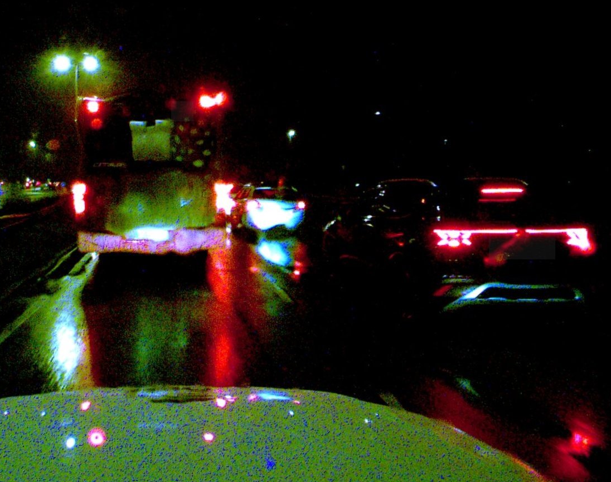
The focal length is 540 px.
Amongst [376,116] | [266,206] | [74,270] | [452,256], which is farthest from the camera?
[376,116]

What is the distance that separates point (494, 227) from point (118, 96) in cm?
574

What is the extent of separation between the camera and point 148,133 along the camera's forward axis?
8392 mm

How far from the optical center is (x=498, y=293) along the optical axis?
5.69 meters

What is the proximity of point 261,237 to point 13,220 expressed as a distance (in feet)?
22.5

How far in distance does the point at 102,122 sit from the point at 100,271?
2574 mm

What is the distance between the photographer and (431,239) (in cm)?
585

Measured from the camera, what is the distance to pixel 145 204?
335 inches

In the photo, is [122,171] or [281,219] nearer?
[122,171]

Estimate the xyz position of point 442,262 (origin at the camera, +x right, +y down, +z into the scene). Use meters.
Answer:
(1.27, 0.19, 5.77)

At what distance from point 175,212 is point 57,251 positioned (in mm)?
3940

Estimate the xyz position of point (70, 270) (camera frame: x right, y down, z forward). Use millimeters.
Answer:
(-4073, 571, 9030)

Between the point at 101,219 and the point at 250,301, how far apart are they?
303 cm

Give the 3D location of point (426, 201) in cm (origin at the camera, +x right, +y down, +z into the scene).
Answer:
(123, -42, 619)

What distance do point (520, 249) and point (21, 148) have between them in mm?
64689

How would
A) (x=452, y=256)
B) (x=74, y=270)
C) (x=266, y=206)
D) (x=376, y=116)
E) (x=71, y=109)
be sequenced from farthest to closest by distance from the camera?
(x=376, y=116), (x=266, y=206), (x=74, y=270), (x=71, y=109), (x=452, y=256)

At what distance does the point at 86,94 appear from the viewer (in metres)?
8.17

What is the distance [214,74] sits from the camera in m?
49.4

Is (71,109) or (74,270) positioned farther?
(74,270)

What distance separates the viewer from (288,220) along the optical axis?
15.8 metres

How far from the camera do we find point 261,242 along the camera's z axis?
15.6 meters

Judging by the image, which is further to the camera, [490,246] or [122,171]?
[122,171]

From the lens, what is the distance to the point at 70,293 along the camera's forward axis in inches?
283
